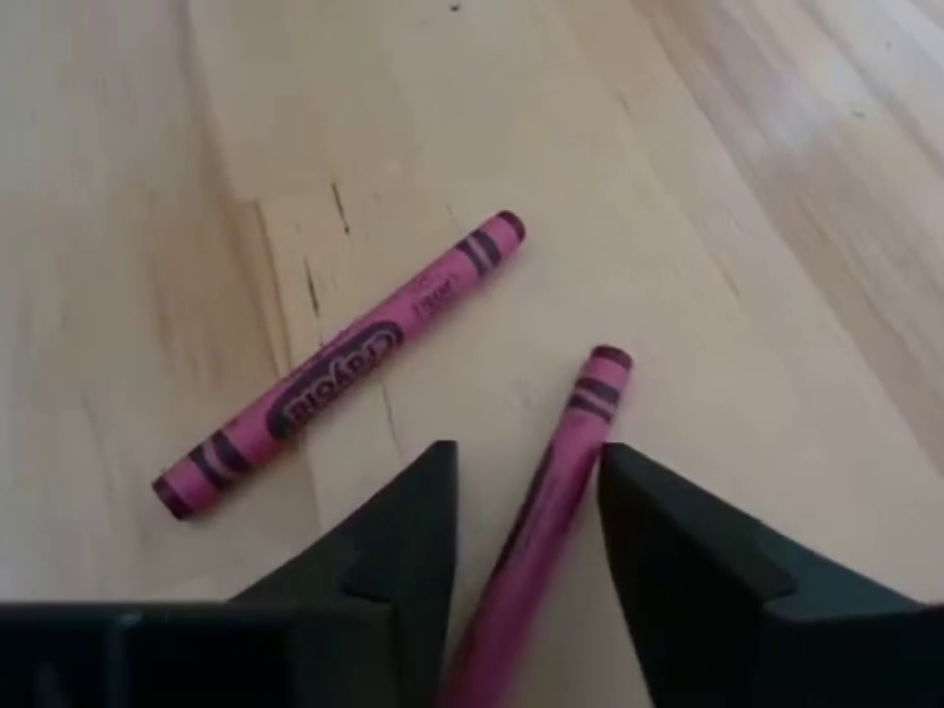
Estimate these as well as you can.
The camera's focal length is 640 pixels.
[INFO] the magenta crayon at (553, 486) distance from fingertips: 0.3 inches
